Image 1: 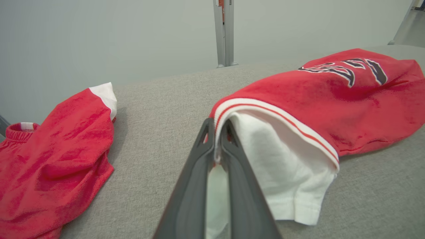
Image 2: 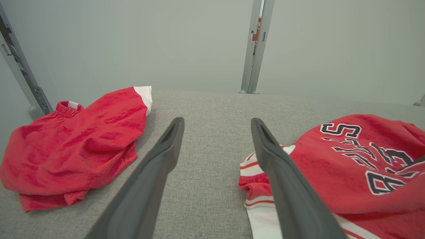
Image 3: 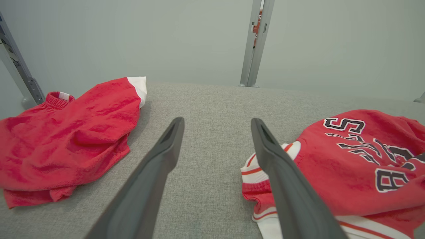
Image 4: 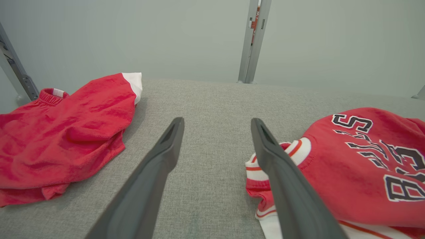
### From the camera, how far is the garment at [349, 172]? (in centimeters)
14.9 centimetres

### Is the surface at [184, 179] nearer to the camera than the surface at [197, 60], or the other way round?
the surface at [184, 179]

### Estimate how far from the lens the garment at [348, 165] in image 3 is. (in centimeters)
15.4 centimetres

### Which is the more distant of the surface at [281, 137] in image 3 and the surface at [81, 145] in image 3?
the surface at [281, 137] in image 3

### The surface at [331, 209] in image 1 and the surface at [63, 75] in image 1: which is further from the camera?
the surface at [63, 75] in image 1

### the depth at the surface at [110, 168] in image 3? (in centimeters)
20.0 centimetres

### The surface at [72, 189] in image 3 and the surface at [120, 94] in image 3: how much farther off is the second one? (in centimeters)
9.2 centimetres

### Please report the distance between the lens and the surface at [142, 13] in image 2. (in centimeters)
60.2 centimetres

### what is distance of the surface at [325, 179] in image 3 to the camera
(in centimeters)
15.0 centimetres

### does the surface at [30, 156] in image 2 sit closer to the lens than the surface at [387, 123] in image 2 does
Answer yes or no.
yes

